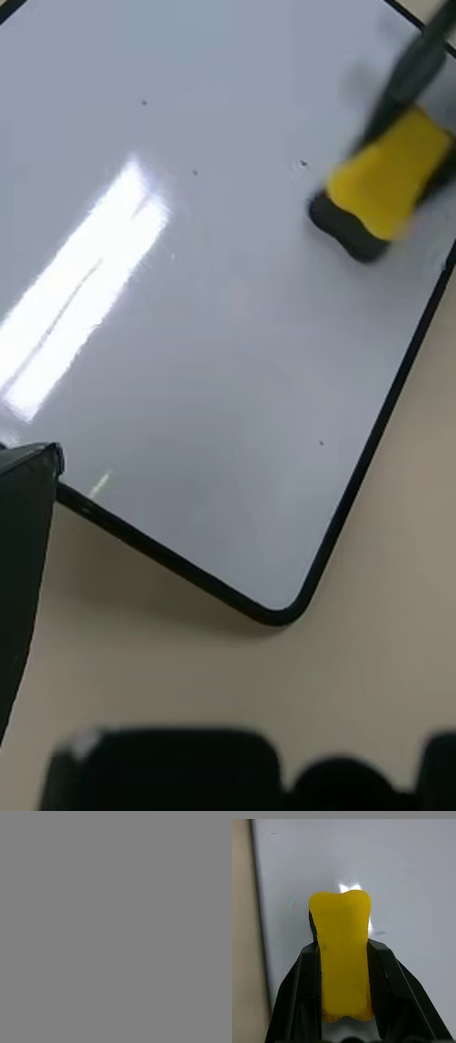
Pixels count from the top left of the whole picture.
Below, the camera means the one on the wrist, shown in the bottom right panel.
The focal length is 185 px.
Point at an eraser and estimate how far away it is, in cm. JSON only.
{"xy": [340, 912], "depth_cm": 9.4}
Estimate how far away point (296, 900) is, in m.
0.115
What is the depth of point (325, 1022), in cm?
9.8
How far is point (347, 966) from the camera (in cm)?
8.6
